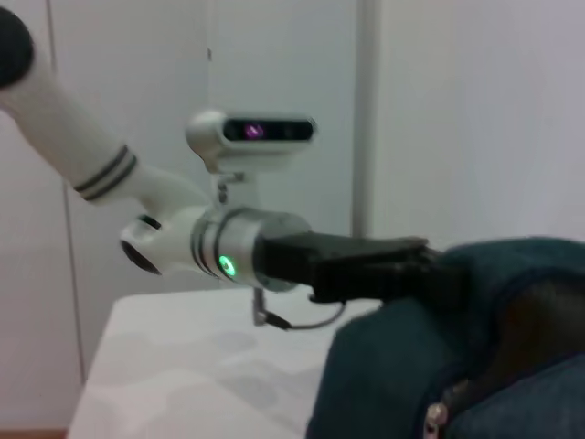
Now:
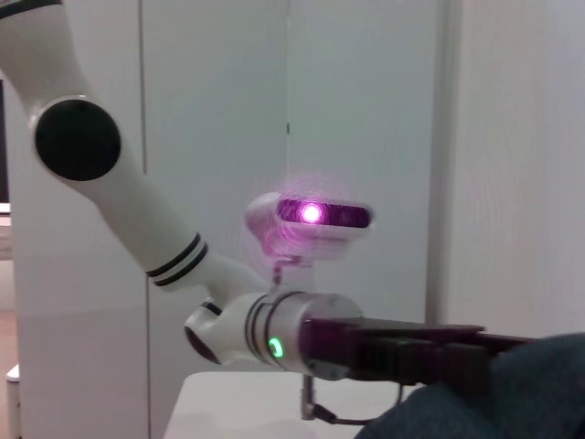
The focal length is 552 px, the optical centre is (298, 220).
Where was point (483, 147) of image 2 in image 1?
[403, 67]
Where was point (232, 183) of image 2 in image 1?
[153, 110]
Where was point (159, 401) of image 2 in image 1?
[92, 335]
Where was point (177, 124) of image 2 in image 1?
[88, 47]
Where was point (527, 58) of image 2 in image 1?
out of view
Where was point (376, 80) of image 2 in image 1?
out of view
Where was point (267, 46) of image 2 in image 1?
out of view
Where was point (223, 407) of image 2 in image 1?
[157, 326]
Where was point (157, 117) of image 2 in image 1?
[65, 39]
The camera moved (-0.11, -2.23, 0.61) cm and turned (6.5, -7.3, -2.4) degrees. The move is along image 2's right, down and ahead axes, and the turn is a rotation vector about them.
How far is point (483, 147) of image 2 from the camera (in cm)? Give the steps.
In image 1: (403, 67)
Lens distortion: small
With the camera's turn undone = (403, 67) rotated by (-6.5, 7.3, 2.4) degrees = (480, 135)
Disparity in y = 135 - 147 = -12 px
Pixels from centre = 135 - 220 = -85 px
Depth = (focal length * move down - pixels from centre * move ahead) / disparity = (552 * (-2.23) - (-85) * 0.61) / (-12) = (-1230.96 - (-51.85)) / (-12) = -1179.11 / (-12) = 98.3 cm
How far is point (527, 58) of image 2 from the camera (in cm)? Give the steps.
In image 1: out of view, so can't triangulate
Depth by eye ≈ 84.4 cm
